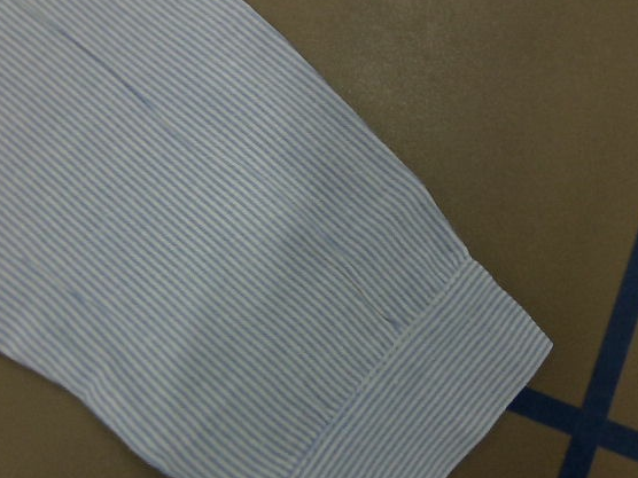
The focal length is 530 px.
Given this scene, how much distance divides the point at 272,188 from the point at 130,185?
0.049 m

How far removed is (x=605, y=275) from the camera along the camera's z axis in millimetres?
194

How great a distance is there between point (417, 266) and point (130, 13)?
0.138m

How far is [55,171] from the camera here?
0.182 metres

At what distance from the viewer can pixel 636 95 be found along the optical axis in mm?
204

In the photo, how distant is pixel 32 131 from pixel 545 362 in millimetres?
197

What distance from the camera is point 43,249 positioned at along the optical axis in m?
0.178

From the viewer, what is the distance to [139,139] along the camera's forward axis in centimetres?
18.6

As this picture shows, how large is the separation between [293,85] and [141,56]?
0.181 feet

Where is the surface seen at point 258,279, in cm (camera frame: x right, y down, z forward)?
(-2.1, 1.4, 18.1)

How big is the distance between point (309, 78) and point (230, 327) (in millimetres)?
94

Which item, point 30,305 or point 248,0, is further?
point 248,0

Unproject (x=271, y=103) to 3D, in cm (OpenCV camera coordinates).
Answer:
(-1.7, -4.9, 19.1)

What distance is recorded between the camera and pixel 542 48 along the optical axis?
0.203 m

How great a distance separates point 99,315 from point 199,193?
5.3cm

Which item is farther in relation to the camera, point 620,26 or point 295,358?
point 620,26

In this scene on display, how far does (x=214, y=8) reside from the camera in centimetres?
19.4

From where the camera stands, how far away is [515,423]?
18.4 centimetres

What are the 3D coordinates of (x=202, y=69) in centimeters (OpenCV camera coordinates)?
(-4.2, -6.1, 19.1)

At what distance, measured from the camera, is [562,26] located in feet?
0.672

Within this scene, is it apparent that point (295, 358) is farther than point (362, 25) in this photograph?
No
